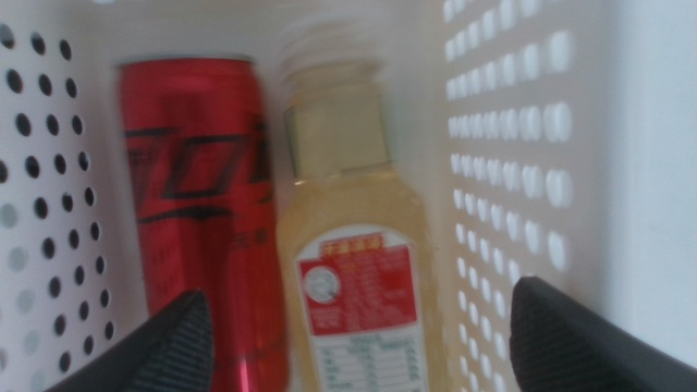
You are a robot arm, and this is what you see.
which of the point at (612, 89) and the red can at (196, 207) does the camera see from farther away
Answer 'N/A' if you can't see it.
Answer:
point at (612, 89)
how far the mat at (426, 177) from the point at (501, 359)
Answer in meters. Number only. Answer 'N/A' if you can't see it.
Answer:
N/A
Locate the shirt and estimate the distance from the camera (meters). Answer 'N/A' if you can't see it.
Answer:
N/A
